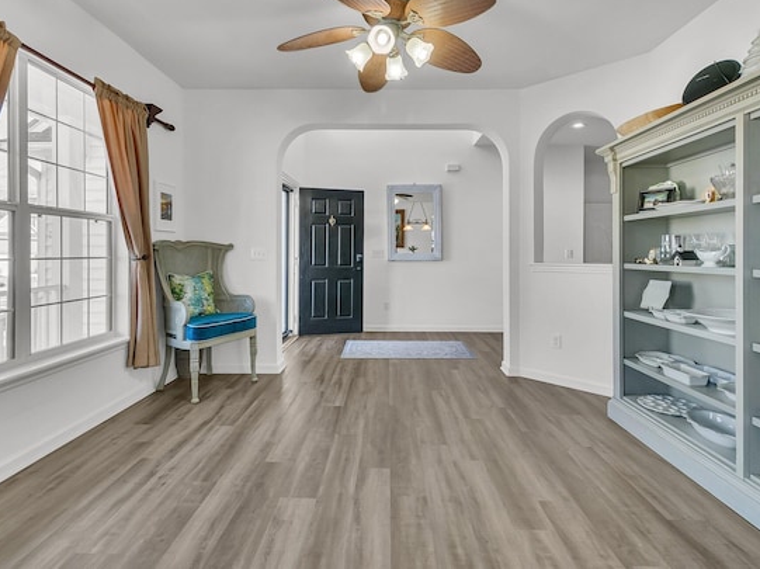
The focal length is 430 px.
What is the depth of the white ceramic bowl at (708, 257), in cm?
220.9
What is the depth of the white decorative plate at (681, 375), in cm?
239.6
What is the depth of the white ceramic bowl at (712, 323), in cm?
215.9
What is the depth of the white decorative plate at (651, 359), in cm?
271.5
